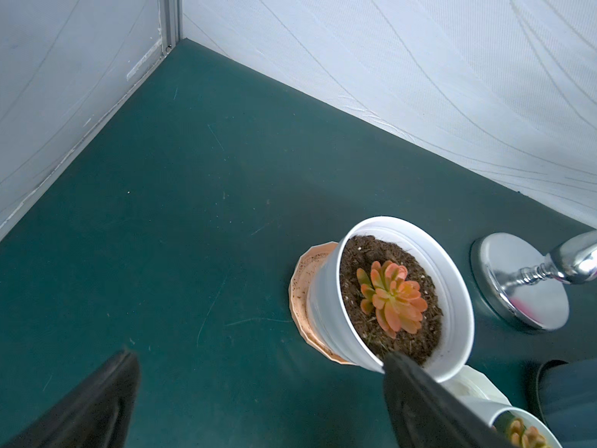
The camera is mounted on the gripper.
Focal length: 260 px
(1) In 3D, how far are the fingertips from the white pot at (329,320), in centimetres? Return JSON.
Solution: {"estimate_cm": 13.7}
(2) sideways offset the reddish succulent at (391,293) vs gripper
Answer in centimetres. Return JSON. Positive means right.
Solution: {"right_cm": 10.9}
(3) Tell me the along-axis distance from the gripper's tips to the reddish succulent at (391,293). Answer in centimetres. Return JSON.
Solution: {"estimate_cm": 10.5}
